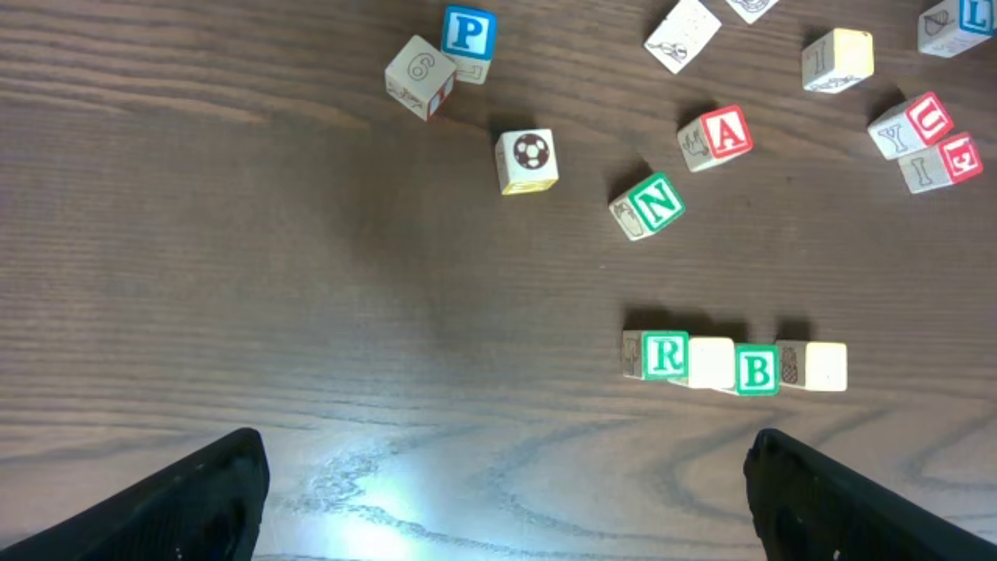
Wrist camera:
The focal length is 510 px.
how far in front of the tool tip is the wooden block at pixel (645, 209), along the approach
A rough figure will do. Use a full sentence.
Answer:
The forward offset of the wooden block at pixel (645, 209) from the gripper's fingertips along the gripper's axis is 22cm.
do i go right to grab the cube at pixel (421, 75)?
Answer:
no
Which way is the wooden block at pixel (645, 209) from the fingertips, left or right, and how far? A rough figure will do. Use a full sentence.
Answer:
The TCP must translate sideways to align with the wooden block at pixel (645, 209), by 9cm to the right.
how much further does the gripper need to advance to be level with the cube at pixel (421, 75)
A rough figure will do. Use a full sentence.
Answer:
The along-axis distance from the fingertips to the cube at pixel (421, 75) works out to 24cm.
